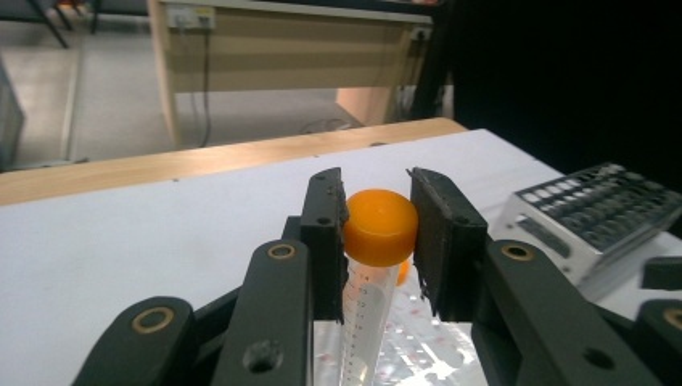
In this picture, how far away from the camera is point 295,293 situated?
6.1 centimetres

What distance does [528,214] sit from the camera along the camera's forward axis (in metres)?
0.377

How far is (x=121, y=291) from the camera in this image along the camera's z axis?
298 millimetres

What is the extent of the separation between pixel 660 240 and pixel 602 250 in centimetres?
24.8

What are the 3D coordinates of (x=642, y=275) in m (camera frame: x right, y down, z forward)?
(0.215, 0.059, 0.247)

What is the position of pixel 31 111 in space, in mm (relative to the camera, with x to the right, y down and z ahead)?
(-1635, -431, 1833)

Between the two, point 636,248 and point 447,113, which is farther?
point 447,113

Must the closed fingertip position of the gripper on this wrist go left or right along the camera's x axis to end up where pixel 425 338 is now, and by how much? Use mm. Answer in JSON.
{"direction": "right", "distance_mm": 65}

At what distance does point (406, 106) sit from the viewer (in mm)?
2025

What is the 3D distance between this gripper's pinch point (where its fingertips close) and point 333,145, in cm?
50.4

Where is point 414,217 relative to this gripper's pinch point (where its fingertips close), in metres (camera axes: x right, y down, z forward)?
(0.012, 0.006, -0.006)

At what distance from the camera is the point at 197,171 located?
1.598 ft

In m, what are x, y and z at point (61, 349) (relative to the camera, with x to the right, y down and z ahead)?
(-0.204, 0.115, 0.253)

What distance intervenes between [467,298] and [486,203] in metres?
0.450

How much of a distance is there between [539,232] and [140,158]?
521 mm

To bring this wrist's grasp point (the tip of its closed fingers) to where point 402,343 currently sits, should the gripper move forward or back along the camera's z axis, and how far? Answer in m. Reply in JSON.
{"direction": "forward", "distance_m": 0.187}

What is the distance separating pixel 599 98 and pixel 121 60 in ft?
9.909

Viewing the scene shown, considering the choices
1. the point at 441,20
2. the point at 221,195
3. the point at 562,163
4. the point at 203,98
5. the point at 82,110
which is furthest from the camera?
the point at 82,110

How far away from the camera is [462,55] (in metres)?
1.540

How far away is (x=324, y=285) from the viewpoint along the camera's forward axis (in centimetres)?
8.3

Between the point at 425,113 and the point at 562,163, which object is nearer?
the point at 562,163

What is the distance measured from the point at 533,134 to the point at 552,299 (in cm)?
139.9

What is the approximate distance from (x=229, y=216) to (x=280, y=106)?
2.104 meters

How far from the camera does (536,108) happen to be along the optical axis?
1.243 meters

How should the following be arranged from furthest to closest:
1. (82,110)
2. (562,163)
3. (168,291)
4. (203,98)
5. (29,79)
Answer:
(29,79) > (82,110) > (203,98) > (562,163) > (168,291)

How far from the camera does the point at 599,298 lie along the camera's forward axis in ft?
1.255

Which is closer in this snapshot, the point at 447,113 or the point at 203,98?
the point at 203,98
